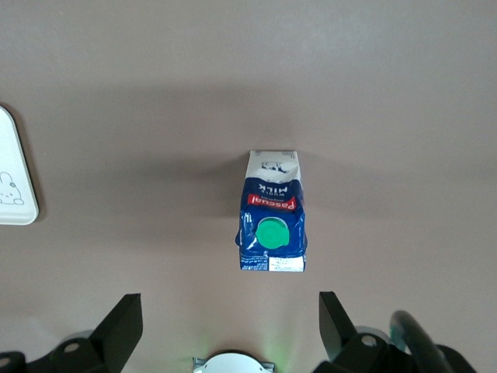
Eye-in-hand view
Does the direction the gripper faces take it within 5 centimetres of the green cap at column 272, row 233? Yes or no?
yes

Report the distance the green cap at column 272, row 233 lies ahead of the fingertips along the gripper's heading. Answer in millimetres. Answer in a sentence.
Ignoring sideways offset, the green cap at column 272, row 233 is ahead of the fingertips along the gripper's pointing direction by 141 millimetres.

